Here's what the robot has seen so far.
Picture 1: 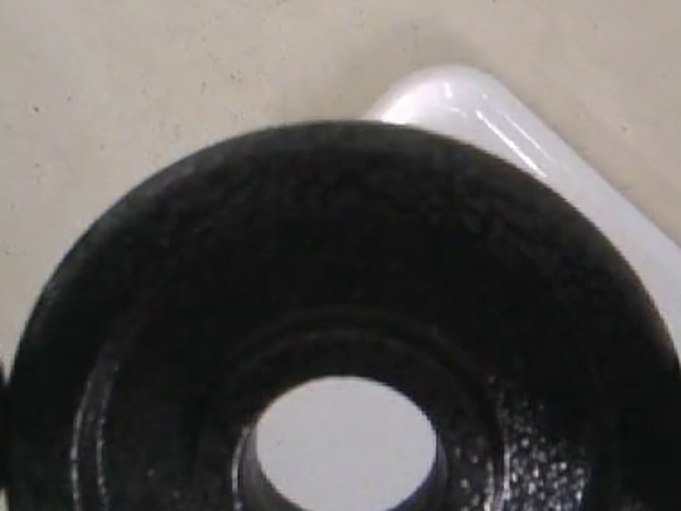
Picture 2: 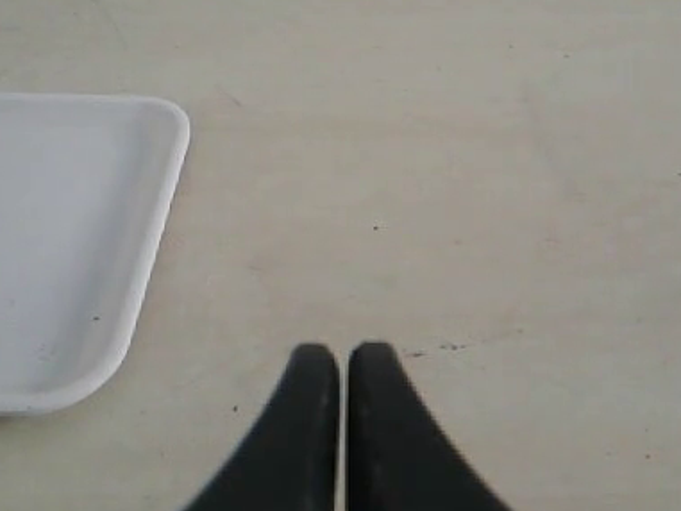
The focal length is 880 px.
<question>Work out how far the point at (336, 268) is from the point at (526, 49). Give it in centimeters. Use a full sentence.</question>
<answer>The actual distance between the point at (336, 268) and the point at (526, 49) is close to 21.0 cm.</answer>
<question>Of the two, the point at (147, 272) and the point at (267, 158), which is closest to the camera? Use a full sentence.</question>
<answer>Between the point at (147, 272) and the point at (267, 158), the one closer to the camera is the point at (147, 272).</answer>
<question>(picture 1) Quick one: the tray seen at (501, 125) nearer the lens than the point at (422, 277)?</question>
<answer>No.</answer>
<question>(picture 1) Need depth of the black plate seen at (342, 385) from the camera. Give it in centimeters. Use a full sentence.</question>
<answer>Looking through the camera, the black plate seen at (342, 385) is about 10.3 cm away.</answer>
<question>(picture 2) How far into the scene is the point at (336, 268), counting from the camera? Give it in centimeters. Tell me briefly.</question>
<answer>The depth of the point at (336, 268) is 37.2 cm.</answer>
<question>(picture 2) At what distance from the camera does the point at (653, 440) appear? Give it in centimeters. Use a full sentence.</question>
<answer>The image puts the point at (653, 440) at a depth of 30.9 cm.</answer>
